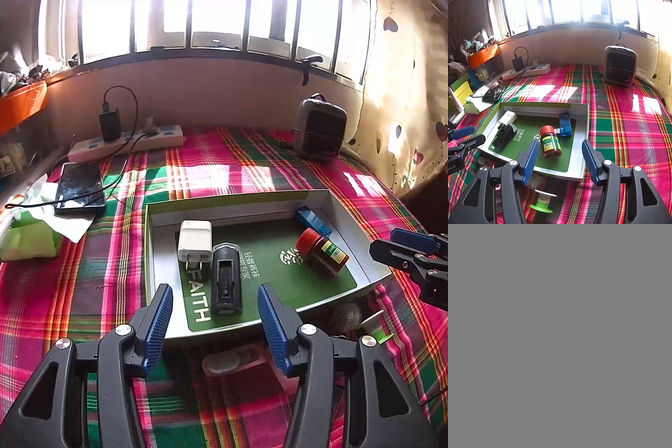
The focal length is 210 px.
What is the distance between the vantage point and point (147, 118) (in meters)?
0.412

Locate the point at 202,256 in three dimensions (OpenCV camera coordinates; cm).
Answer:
(-2.1, 3.1, 20.0)

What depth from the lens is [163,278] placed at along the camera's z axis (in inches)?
7.53

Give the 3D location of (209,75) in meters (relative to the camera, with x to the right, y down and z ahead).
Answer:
(-0.031, -0.372, 0.437)

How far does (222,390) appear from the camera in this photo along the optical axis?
0.125 metres

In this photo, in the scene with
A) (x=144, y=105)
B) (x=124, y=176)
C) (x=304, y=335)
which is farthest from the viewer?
(x=144, y=105)

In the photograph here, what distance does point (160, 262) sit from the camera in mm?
206

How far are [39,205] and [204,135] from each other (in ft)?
1.278

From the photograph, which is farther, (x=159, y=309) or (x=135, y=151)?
(x=135, y=151)

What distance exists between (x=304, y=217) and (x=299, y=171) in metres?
0.163

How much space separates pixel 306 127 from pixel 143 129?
34.5 centimetres

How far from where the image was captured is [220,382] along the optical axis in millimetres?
130

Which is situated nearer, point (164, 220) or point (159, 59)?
point (164, 220)

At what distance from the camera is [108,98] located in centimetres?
40.9

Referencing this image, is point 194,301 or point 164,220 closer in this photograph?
point 194,301

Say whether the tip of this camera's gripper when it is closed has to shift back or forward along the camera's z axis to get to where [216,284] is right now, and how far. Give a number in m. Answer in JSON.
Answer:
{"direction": "forward", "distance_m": 0.043}

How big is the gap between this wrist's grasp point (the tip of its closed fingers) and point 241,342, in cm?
5.2

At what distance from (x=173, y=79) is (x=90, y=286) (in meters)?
0.491

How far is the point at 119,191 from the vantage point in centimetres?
28.9

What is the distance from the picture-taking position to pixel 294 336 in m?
0.070

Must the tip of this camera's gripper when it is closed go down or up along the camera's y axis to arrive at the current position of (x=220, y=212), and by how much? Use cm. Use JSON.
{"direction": "up", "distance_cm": 5.4}

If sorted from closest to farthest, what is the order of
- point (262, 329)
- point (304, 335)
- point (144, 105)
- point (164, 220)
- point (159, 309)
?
point (304, 335)
point (159, 309)
point (262, 329)
point (164, 220)
point (144, 105)

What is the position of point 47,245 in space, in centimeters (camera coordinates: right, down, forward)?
(-19.9, 2.2, 17.9)

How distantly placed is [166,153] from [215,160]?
0.100 meters

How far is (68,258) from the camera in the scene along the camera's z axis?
19.6 centimetres

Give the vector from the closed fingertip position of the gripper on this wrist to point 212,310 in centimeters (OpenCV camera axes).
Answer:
(-0.3, 2.9, 3.3)

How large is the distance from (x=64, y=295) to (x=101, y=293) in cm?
4.6
